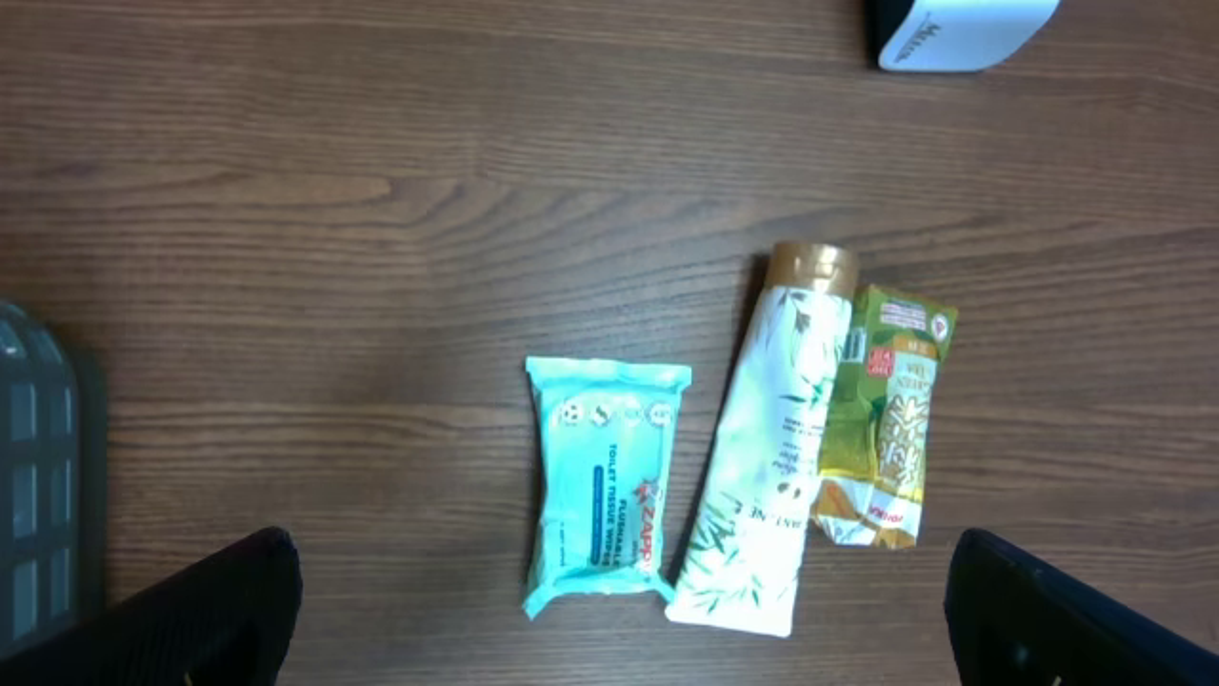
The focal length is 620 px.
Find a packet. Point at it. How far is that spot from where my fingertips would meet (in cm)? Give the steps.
Where the fingertips would meet: pixel (607, 564), depth ~ 9.5 cm
Packet: pixel (606, 403), depth ~ 31.9 cm
Forward = object depth - fingertip depth = 31.9 - 9.5 = 22.4 cm
Right of the fingertips ~ -0.3 cm
Down from the fingertips ~ -0.4 cm
Distance = sqrt(forward**2 + right**2 + down**2) = sqrt(22.4**2 + (-0.3)**2 + (-0.4)**2) = 22.4 cm
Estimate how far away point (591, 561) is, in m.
0.31
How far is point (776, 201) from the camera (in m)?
0.37
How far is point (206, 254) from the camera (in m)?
0.32
